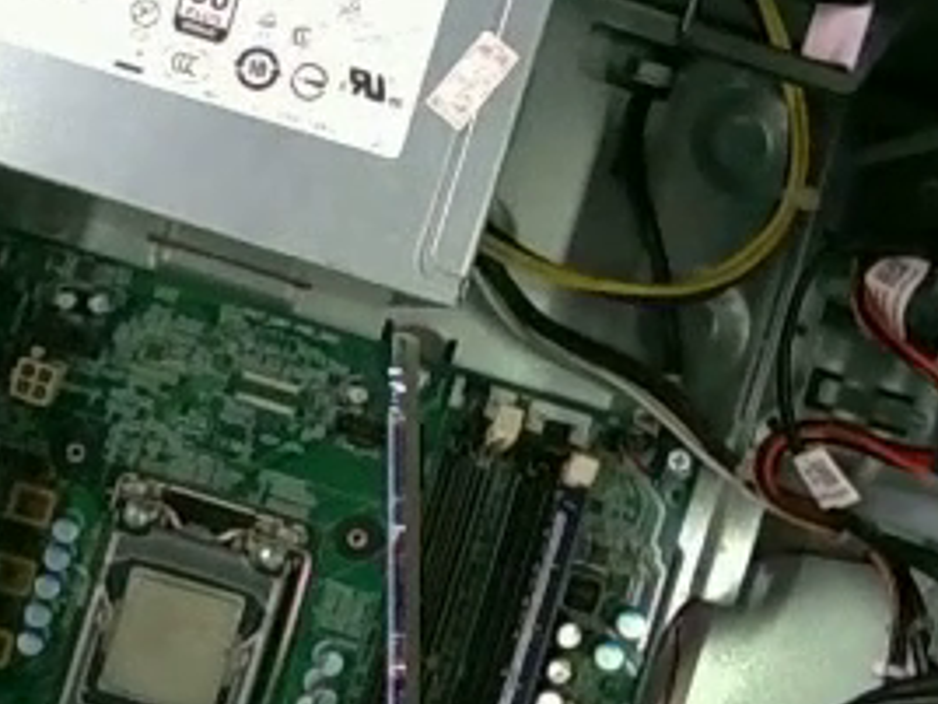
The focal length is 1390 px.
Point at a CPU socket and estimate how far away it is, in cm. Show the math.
Position in the image: (180, 614)
Edge pixels: (85, 618), (259, 670)
Size in the image = √((259 − 85)² + (670 − 618)²) = 182 px
Actual size ≈ 4.6 cm
Depth = focal length × actual size ÷ size in the image = 1390 × 4.6 ÷ 182 = 35.1 cm
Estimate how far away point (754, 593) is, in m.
0.376
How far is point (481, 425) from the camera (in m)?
0.351
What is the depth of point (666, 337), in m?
0.367
